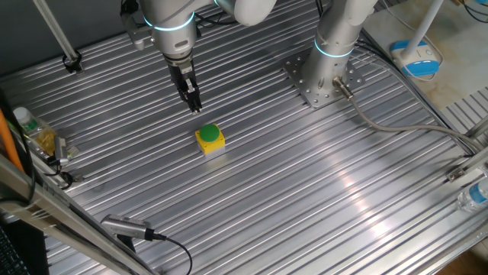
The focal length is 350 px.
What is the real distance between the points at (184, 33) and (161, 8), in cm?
8.4
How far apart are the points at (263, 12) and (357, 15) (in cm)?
40.1
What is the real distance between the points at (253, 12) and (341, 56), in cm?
53.6
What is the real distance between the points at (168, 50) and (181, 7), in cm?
11.1
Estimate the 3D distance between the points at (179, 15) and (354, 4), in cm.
47.3
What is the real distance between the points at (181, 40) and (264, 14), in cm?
17.8
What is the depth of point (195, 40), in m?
0.757
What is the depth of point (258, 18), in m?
0.653
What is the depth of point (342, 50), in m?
1.059
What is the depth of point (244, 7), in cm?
61.7
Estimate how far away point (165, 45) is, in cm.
72.2
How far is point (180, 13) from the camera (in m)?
0.658
